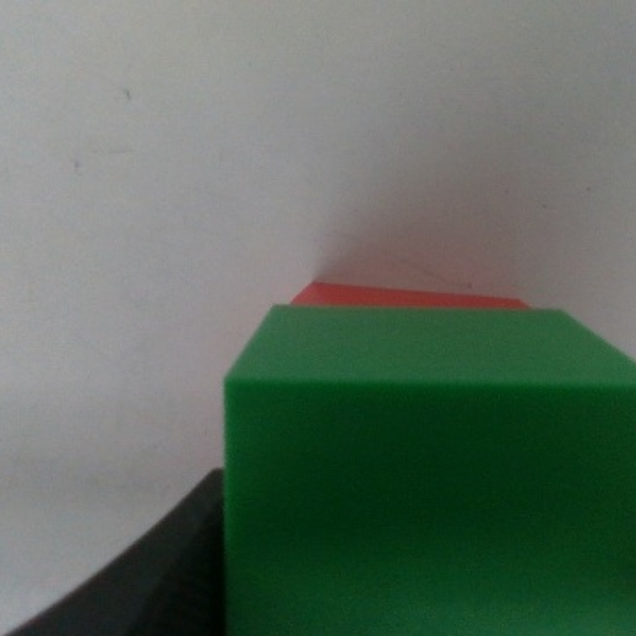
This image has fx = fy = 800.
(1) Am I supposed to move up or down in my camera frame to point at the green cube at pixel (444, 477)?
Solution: Up, in its own frame.
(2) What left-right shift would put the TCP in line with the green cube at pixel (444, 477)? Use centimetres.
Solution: Around 0.2 cm to the right.
